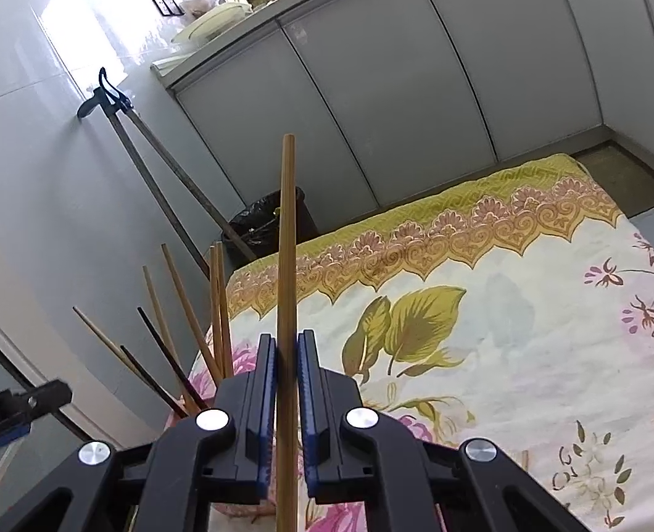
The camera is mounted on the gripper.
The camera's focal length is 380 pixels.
Question: How far off is the surface at (508, 309) from whoever took this picture? Use mm.
Answer: 348 mm

Question: What depth does the camera see the surface at (381, 313) at? Use mm.
Answer: 439 mm

Question: For my depth test, please say which of the surface at (82, 118) and the surface at (2, 173) is the farther object.
Answer: The surface at (82, 118)

Question: how far away is the surface at (514, 18) from the camera in this shot
Use mm.
Answer: 788 mm

Question: Can you tell if the surface at (21, 200) is more than 1000 mm away from the camera? (Y/N)
Answer: N

Question: What's the distance between the surface at (514, 18) and the surface at (82, 118)? Use mm.
Answer: 1133 mm

Question: What's the straight distance from the surface at (170, 276) over to the surface at (508, 309)? Use mm.
Answer: 725 mm

Question: What's the distance to the surface at (170, 276) from the camera position? Use mm.
Answer: 829 mm

